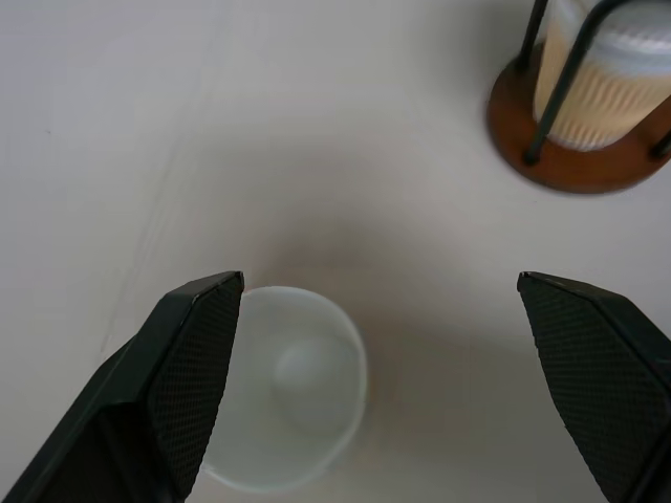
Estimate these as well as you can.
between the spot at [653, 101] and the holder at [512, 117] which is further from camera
The holder at [512, 117]

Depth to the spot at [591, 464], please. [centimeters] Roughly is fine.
~7 centimeters

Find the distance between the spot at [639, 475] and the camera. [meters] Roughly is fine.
~0.06 meters

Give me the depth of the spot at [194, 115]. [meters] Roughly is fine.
~0.29 meters

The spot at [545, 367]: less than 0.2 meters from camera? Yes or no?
Yes

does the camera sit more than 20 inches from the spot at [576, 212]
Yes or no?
No

